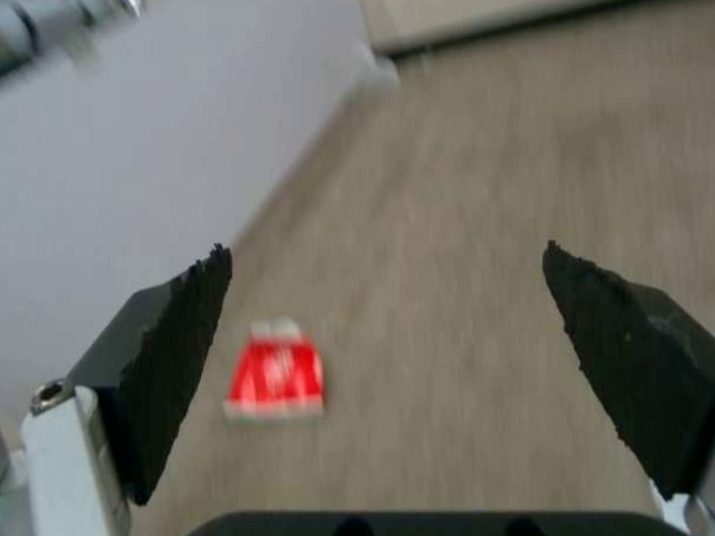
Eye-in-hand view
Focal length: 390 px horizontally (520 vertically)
distance the packet at 275,379 to the spot at pixel 396,487: 23.1 centimetres.
the packet at 275,379 z distance from camera: 59.8 centimetres.
the spot at pixel 400,460 compared to the spot at pixel 658,362, nearer: The spot at pixel 658,362.
camera range to the spot at pixel 466,395: 50.2 centimetres.
